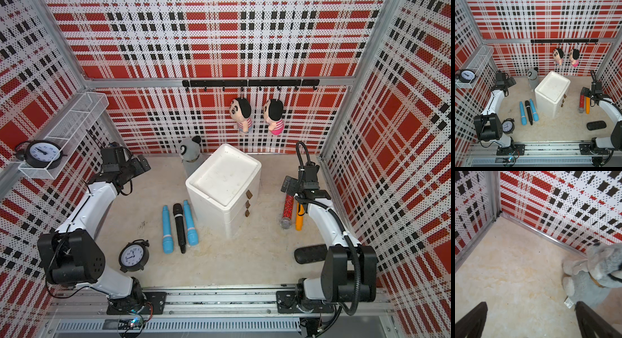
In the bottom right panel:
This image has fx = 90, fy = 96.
The horizontal offset in the image from the tool tip to the grey plush toy at pixel column 605, row 272 is 174 mm to the right.
